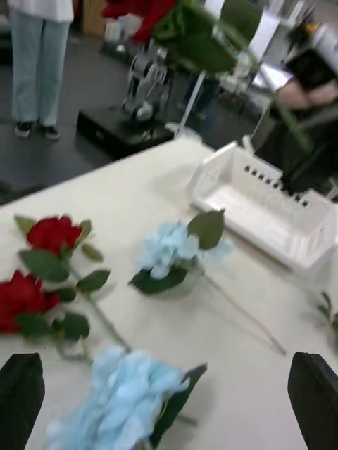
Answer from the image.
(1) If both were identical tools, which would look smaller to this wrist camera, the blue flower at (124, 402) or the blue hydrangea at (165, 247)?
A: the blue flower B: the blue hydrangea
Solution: B
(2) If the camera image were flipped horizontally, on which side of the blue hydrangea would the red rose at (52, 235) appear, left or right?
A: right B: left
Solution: A
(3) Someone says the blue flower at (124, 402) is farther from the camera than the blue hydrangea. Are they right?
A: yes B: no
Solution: B
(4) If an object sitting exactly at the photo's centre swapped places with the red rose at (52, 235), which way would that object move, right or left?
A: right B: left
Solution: B
